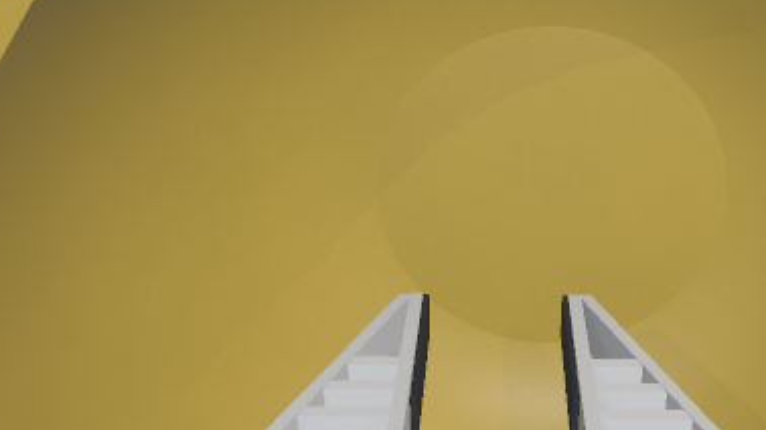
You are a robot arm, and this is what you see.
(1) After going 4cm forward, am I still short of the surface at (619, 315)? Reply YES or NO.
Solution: NO.
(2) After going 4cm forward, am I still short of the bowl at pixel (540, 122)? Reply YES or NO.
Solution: NO.
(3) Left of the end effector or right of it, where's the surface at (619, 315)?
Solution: Right.
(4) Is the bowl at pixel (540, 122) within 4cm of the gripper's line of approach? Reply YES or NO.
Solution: YES.
